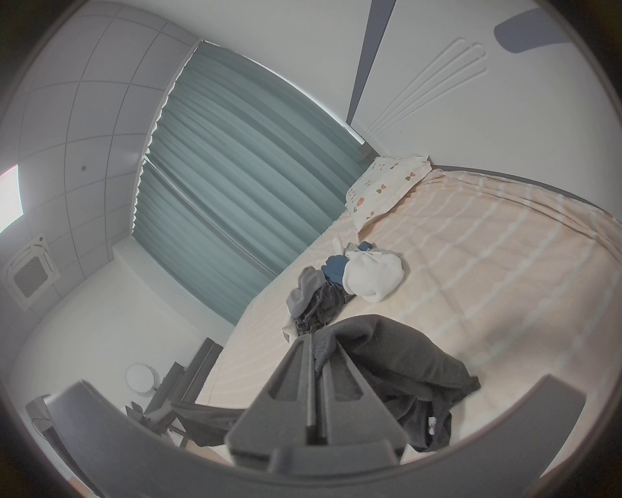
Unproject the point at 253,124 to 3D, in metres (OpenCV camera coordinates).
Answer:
(-0.542, -1.188, 1.337)

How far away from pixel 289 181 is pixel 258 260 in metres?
1.031

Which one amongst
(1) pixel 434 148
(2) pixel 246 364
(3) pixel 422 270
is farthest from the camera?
(2) pixel 246 364

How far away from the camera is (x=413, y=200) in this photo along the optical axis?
55.2cm

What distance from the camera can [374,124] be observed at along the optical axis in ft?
2.128

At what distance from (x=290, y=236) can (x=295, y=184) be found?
22.08 inches

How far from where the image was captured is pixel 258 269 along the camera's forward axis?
209.3 cm

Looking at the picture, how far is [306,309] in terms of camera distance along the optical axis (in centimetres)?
48.8

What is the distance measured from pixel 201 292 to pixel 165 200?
159.1 centimetres

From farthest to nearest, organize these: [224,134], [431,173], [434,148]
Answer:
1. [224,134]
2. [431,173]
3. [434,148]

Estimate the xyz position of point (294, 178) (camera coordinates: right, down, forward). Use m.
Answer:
(-0.149, -0.682, 1.546)

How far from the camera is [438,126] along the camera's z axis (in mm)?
313

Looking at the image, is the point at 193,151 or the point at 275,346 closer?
the point at 275,346

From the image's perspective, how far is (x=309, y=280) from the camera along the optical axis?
50.5 centimetres

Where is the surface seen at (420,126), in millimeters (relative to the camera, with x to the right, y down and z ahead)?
(335, -374, 383)

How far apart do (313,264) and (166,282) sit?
292.7 cm

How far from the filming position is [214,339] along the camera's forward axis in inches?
95.43

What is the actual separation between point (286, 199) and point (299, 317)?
1382 mm

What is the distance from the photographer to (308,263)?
1094mm

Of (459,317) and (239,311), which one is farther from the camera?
(239,311)

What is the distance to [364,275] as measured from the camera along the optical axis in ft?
1.268

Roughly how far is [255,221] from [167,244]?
1.704 meters

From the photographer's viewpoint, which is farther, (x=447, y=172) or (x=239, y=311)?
(x=239, y=311)
